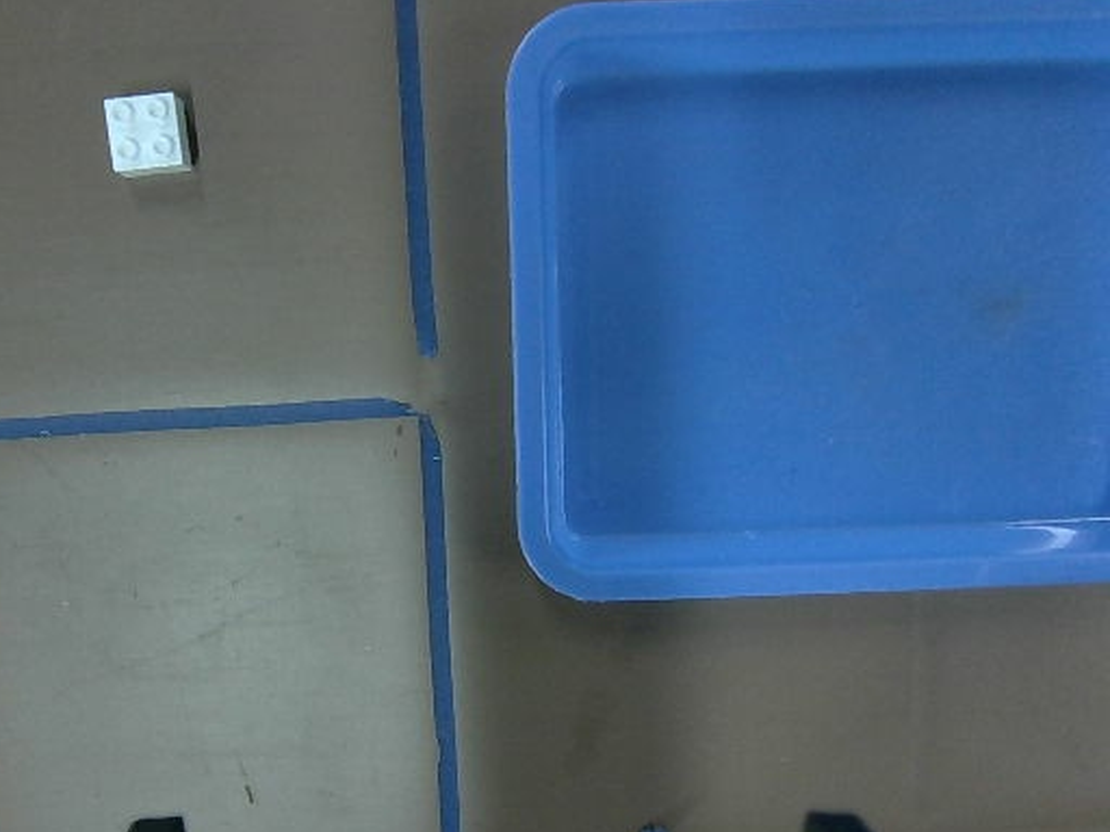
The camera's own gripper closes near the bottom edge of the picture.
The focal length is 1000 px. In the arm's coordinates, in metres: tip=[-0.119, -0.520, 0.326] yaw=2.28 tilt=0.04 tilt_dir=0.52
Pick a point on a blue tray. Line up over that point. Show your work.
Blue tray: at (814, 217)
Going straight down, the gripper lands at: (452, 484)
Gap right in the picture ≈ 0.170 m
Gap up in the picture ≈ 0.126 m
Picture right, in the arm's axes = (cos(yaw), sin(yaw)) = (cos(2.28), sin(2.28)) = (-0.651, 0.759)
Picture up, in the arm's axes = (-sin(yaw), cos(yaw)) = (-0.759, -0.651)
Move = gap right × picture right + gap up × picture up = 0.170 × (-0.651, 0.759) + 0.126 × (-0.759, -0.651) = (-0.206, 0.047) m
Target = tip + move = (-0.119, -0.520) + (-0.206, 0.047) = (-0.325, -0.473) m
Length of the move = √((-0.206)² + 0.047²) = 0.211 m
Lined up before the move (within 0.02 m)? 0.211 ≥ 0.02, so no
